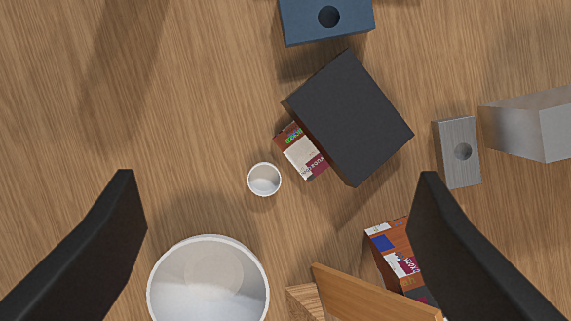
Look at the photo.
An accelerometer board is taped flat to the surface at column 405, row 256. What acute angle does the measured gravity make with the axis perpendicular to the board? About 90°
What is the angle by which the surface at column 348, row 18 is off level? About 0°
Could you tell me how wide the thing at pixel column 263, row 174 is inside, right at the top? About 3.0 centimeters
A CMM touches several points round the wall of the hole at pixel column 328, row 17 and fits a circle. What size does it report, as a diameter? About 1.9 centimeters
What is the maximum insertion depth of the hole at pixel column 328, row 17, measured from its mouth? About 1.7 centimeters
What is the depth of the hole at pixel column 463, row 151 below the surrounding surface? About 0.8 centimeters
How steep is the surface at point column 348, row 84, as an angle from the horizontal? About 11°
